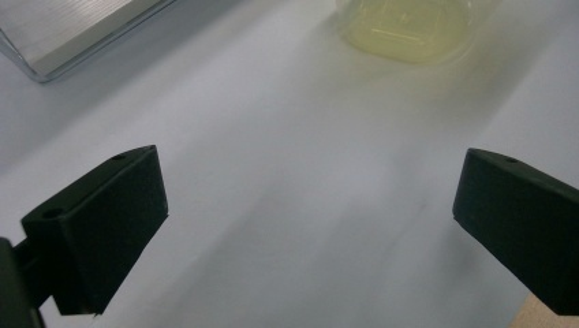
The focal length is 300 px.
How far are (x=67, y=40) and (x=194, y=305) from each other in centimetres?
16.9

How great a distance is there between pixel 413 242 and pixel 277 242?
0.178 feet

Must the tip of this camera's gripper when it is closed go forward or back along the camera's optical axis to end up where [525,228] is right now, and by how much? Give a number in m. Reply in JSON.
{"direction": "back", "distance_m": 0.046}

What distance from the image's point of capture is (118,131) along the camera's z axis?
0.517 feet

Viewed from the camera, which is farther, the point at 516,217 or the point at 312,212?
the point at 312,212

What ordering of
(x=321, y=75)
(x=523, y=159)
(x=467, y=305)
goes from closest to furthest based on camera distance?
(x=467, y=305), (x=523, y=159), (x=321, y=75)

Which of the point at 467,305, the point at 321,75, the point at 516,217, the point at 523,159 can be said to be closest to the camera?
the point at 516,217

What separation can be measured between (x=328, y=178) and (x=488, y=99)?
0.294 feet

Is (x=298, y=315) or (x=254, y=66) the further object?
(x=254, y=66)

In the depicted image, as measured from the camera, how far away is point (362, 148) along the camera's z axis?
13.9cm

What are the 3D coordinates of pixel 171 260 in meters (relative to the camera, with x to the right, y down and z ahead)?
(-0.049, 0.040, 0.123)

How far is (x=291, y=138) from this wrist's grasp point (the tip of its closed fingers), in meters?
0.04

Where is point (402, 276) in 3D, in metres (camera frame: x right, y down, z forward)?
(0.043, 0.043, 0.112)

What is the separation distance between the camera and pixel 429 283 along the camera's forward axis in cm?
11.0

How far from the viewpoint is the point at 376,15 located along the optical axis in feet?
0.58

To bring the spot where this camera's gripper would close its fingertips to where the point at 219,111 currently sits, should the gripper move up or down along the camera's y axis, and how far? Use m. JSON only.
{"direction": "up", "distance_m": 0.030}

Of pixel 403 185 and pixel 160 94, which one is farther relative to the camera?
pixel 160 94

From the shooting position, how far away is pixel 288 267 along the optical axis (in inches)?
4.63

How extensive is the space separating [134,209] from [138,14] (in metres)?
0.17

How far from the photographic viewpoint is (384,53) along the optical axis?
0.16 metres

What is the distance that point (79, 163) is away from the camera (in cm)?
15.1

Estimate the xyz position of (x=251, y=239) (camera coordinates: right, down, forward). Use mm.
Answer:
(-16, 32, 124)

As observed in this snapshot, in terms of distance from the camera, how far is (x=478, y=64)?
0.15 meters

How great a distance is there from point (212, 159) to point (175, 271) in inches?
2.07

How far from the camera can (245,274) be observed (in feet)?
0.39

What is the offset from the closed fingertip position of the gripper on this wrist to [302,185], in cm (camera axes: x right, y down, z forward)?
(-0.4, 0.7, 2.2)

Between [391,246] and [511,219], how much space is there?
5.4 centimetres
